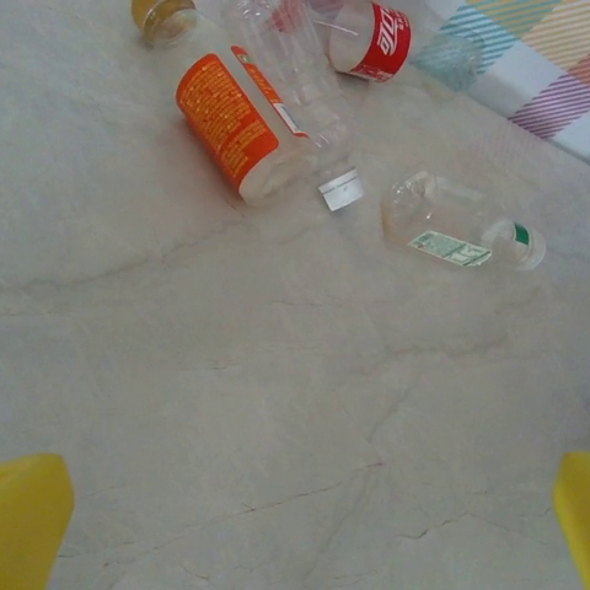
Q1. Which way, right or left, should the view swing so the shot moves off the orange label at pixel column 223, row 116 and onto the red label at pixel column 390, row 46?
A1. right

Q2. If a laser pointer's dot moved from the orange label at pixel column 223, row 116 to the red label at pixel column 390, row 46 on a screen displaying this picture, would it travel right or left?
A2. right

